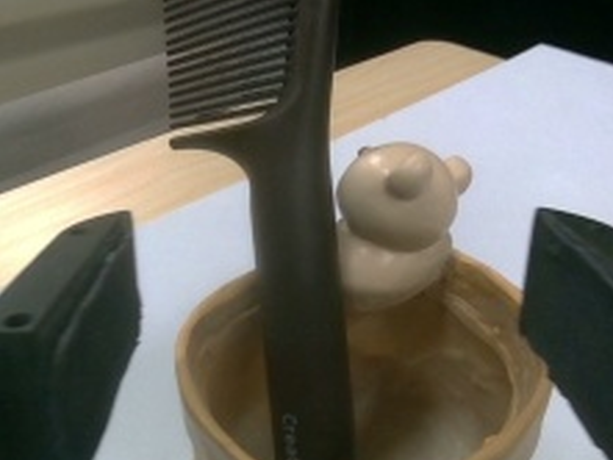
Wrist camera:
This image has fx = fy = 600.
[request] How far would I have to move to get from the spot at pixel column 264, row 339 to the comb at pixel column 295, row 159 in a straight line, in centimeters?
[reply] ~3.9 cm
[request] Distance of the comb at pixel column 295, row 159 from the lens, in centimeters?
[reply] Estimated at 12.4 cm.
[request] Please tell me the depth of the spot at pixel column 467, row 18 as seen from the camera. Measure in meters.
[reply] The camera is 1.004 m from the spot at pixel column 467, row 18.
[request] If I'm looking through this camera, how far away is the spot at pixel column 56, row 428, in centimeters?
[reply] The depth is 6.8 cm.
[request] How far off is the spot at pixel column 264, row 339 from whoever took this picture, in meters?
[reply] That's 0.129 m.
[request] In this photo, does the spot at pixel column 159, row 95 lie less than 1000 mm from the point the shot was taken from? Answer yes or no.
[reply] No
